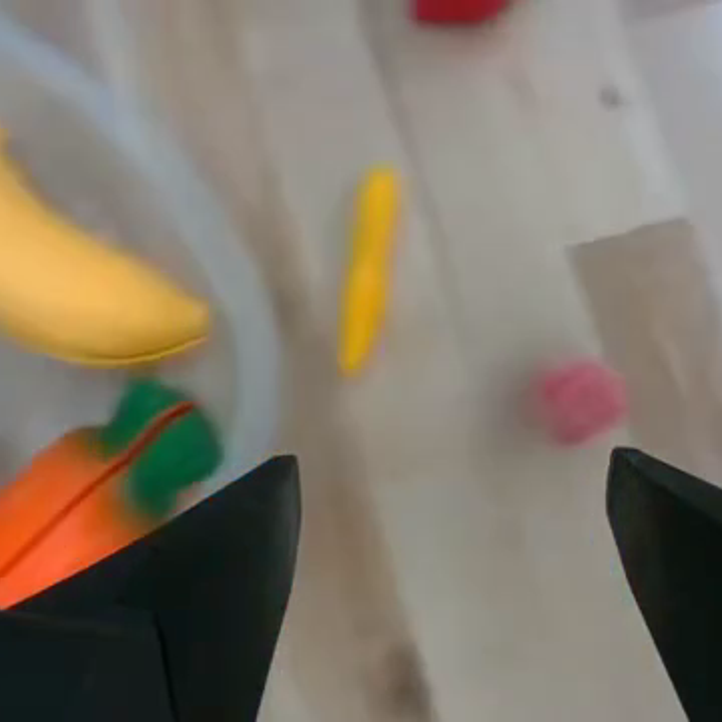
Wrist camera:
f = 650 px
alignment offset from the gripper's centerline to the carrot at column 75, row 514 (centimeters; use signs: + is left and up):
8.7, -3.2
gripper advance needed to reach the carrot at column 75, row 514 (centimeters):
3.9
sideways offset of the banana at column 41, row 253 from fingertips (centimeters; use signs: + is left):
10.3
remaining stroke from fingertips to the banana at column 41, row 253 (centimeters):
7.3
